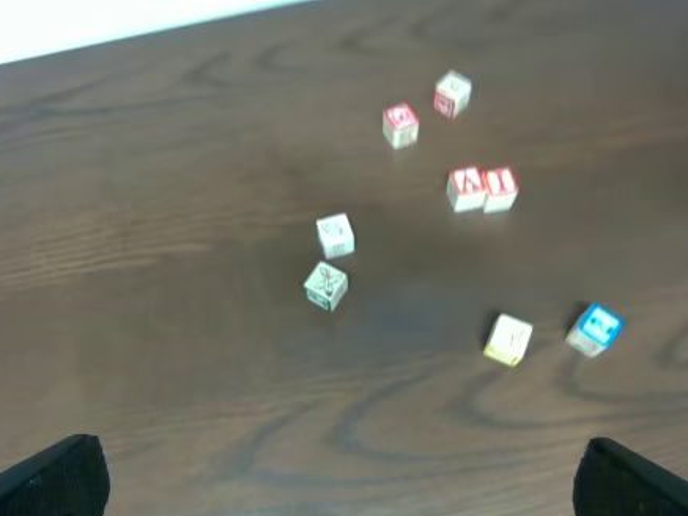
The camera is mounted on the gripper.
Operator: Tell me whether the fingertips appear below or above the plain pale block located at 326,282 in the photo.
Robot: below
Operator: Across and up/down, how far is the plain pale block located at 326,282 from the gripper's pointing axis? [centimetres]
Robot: 0.9 cm to the left / 13.6 cm down
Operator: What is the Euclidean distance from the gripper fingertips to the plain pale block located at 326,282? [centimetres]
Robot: 37.9 cm
